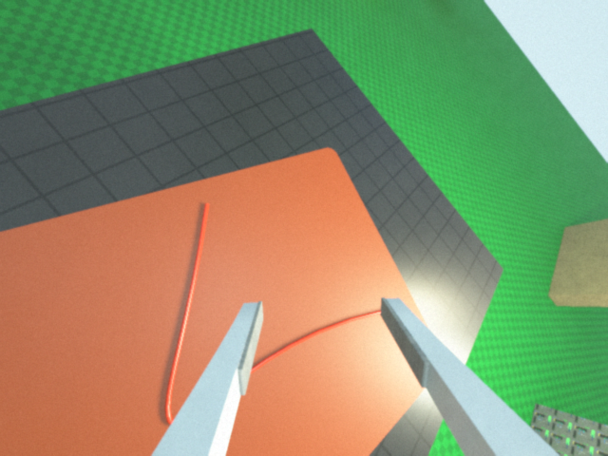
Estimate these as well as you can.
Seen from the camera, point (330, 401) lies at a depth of 27.9 centimeters.
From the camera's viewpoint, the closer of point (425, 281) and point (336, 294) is point (336, 294).
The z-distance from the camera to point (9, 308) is 20.0 centimeters.
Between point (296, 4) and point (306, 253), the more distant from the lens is point (296, 4).
